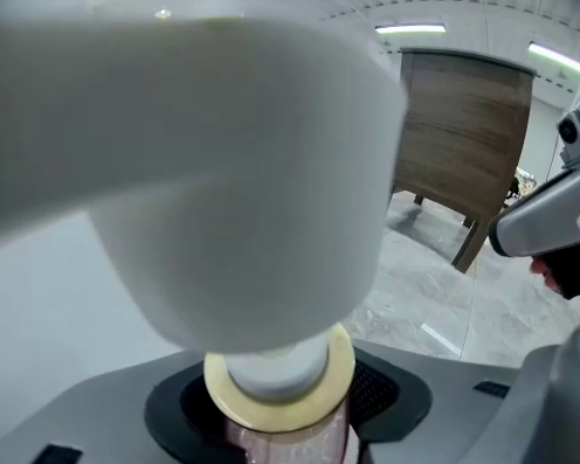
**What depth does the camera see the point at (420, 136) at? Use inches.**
approximately 20.3 in

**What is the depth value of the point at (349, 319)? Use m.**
approximately 0.346 m

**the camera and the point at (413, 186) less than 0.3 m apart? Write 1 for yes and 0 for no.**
0

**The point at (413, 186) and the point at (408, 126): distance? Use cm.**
approximately 22.2 cm

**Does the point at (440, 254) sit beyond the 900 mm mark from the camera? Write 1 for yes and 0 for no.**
0

